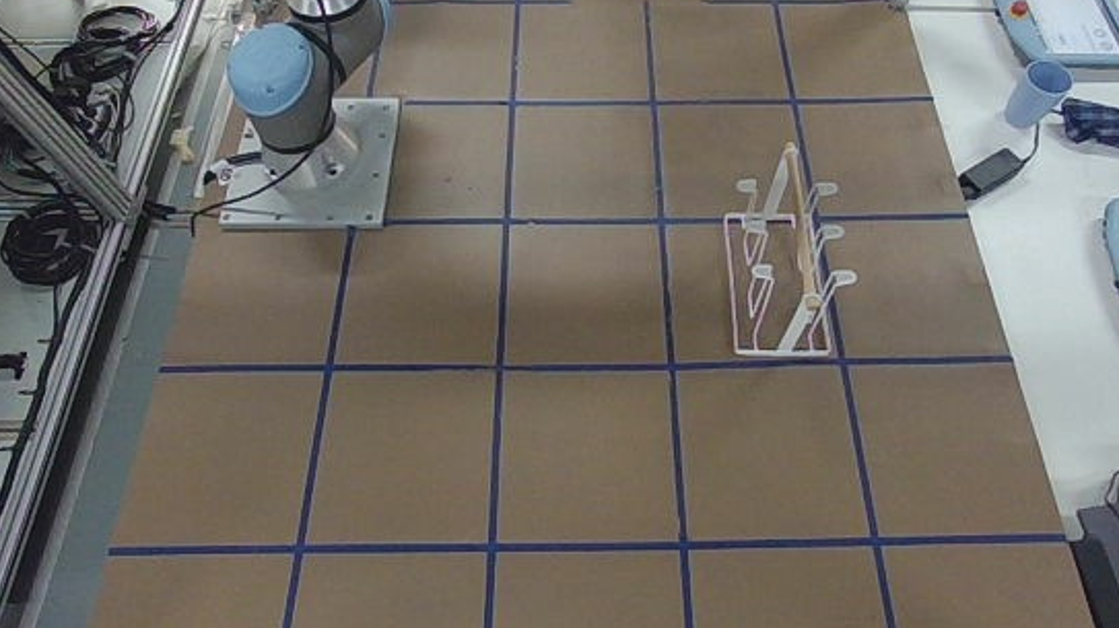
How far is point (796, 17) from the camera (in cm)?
139.4
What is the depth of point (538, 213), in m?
1.187
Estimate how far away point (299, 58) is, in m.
1.025
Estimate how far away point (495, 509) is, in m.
0.968
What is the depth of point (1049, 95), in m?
1.297
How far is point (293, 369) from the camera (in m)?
1.059
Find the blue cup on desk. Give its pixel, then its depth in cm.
(1043, 83), 130.2 cm
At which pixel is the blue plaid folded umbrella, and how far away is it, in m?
(1082, 120), 1.331 m
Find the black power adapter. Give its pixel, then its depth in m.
(996, 167), 1.289 m
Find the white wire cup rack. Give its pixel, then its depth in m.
(782, 289), 1.113 m
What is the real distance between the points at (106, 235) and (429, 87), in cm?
115.3
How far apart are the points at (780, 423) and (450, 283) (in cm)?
50.7
